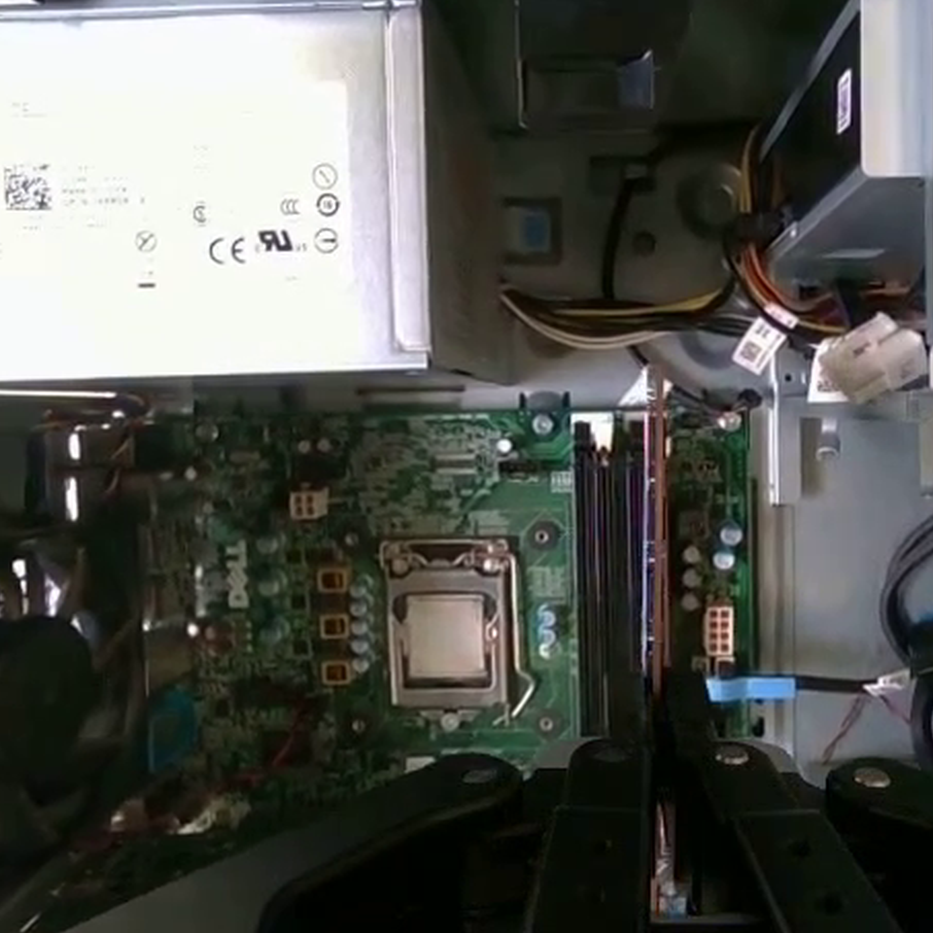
Question: Toward the power supply box at column 188, row 184 in the image: is the CPU socket moved up or down?
Answer: up

Question: When the CPU socket is moved to the power supply box at column 188, row 184, does it go right or left in the photo?
Answer: left

Question: Measured from the camera, is the CPU socket farther or closer than the power supply box at column 188, row 184?
Answer: farther

Question: With an aperture of 10 centimeters, is the gripper wide enough for the CPU socket? Write 1 for yes and 0 for no.
Answer: 1

